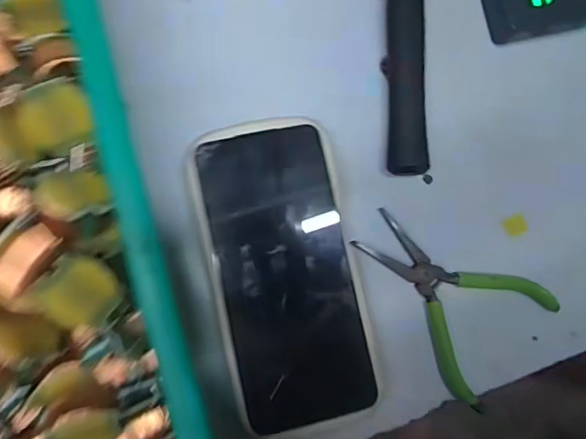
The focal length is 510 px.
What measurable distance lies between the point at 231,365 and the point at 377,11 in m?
0.22

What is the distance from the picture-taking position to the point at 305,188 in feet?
0.91

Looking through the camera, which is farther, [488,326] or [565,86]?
[565,86]

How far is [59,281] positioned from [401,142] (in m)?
0.19

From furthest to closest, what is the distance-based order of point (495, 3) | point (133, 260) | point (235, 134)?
point (495, 3) → point (235, 134) → point (133, 260)

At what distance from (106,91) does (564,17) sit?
258 mm

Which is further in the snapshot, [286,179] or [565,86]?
[565,86]

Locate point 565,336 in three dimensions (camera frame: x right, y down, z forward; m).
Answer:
(0.171, 0.074, 0.320)

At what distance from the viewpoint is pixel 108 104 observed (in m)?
0.21

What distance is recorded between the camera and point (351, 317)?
0.913 ft

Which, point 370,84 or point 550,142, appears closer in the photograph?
point 370,84

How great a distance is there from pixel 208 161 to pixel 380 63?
0.12 m

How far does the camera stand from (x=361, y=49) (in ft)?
0.99

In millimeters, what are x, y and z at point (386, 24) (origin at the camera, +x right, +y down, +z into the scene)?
(55, -114, 299)

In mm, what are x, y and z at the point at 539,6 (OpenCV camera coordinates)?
(143, -124, 297)

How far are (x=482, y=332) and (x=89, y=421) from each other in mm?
234

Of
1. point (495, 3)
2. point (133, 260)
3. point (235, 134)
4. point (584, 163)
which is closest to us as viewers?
point (133, 260)

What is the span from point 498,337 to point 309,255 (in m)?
0.14

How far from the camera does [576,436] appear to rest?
129.1cm

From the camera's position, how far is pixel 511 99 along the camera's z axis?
0.39m

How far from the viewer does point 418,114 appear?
0.29 meters

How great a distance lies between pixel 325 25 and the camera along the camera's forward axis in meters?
0.30

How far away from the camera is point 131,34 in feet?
0.94
